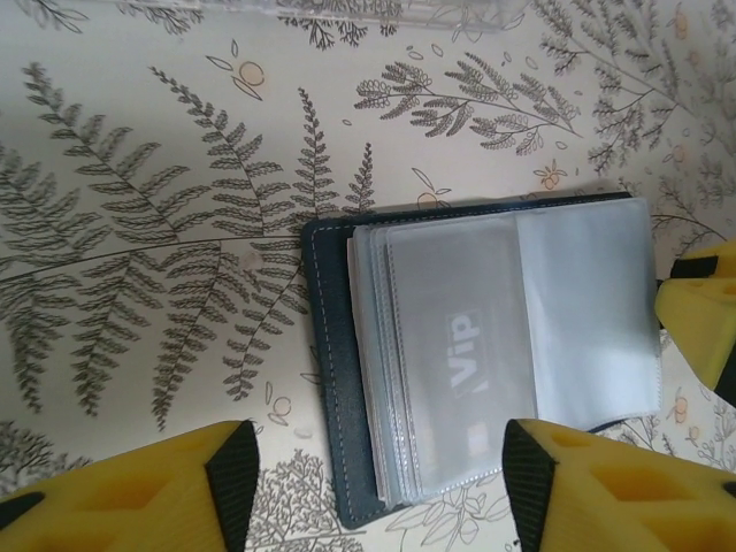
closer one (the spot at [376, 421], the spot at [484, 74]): the spot at [376, 421]
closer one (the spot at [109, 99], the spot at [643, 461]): the spot at [643, 461]
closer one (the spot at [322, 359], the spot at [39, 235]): the spot at [39, 235]
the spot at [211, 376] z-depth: 13.3 centimetres
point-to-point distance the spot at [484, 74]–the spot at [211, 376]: 15.1 centimetres
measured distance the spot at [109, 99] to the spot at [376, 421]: 12.4 centimetres
